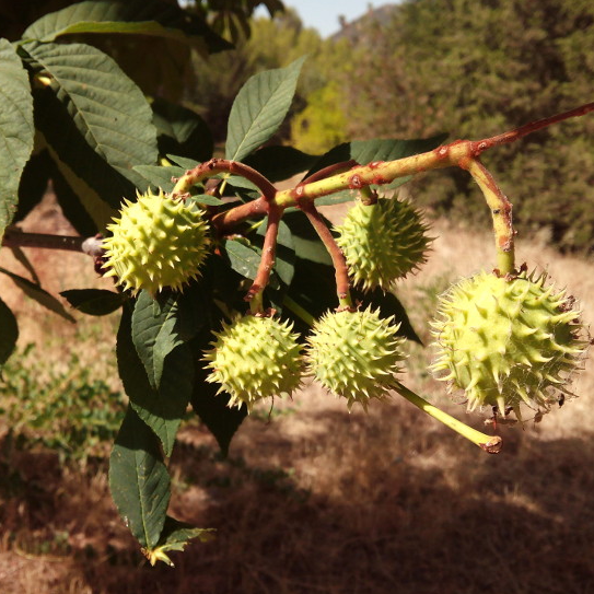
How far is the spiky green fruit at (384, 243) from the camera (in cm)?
28.9
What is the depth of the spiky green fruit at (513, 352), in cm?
24.1
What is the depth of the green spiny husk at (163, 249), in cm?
26.6
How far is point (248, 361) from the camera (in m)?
0.272
